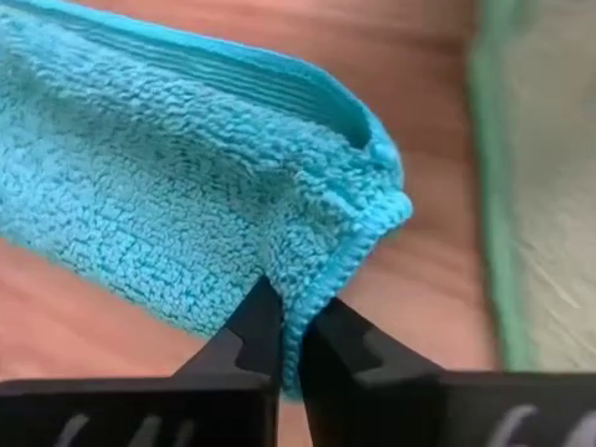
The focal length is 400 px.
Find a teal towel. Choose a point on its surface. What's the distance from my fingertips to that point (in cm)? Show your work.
Where the fingertips would meet: pixel (289, 294), depth ≈ 10.9 cm
Teal towel: pixel (148, 148), depth ≈ 12.2 cm
Ahead = object depth − fingertip depth = 12.2 − 10.9 = 1.3 cm
Right of the fingertips ≈ -4.2 cm
Down from the fingertips ≈ -4.2 cm
Straight-line distance = √(ahead² + right² + down²) = √(1.3² + (-4.2)² + (-4.2)²) = 6.1 cm
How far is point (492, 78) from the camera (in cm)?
9.7
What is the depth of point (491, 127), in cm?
9.8
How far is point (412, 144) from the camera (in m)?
0.105
